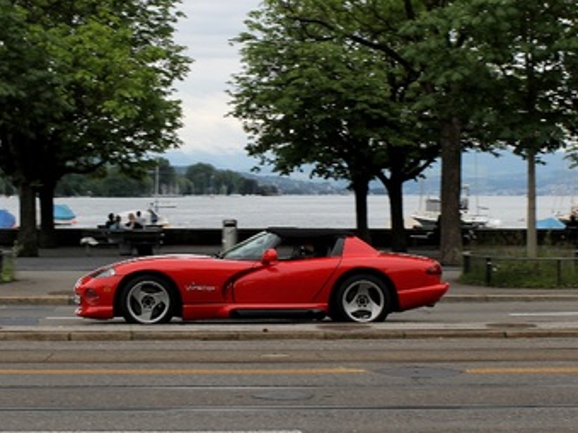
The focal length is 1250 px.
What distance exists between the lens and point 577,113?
2663 centimetres

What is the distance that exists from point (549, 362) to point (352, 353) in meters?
2.16

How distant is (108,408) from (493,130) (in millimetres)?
17695

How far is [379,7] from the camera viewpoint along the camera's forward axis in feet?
124

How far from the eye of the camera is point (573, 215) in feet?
215

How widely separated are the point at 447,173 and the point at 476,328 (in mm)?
18745

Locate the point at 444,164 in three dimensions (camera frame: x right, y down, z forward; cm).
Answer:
(427, -143, 3439)

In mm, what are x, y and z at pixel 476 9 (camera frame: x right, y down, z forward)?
(3813, -4212, 25422)

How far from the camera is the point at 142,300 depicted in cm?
1666

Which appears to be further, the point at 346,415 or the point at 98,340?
the point at 98,340

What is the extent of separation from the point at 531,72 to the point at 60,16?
2217 centimetres

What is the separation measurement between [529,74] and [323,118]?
13.3 meters

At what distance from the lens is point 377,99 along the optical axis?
128 feet

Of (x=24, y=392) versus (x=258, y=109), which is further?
(x=258, y=109)

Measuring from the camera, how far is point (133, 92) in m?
41.4

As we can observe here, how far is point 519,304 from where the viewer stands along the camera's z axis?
74.6ft

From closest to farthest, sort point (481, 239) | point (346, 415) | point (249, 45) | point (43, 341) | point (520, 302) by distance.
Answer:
point (346, 415) → point (43, 341) → point (520, 302) → point (481, 239) → point (249, 45)

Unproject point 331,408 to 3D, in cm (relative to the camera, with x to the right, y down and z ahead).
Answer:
(34, 153, 992)

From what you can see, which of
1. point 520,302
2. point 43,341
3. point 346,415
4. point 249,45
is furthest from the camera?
point 249,45

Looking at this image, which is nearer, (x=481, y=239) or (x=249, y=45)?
(x=481, y=239)

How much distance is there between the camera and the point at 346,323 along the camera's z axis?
660 inches

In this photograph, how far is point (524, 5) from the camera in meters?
25.5

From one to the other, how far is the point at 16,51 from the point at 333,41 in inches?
561
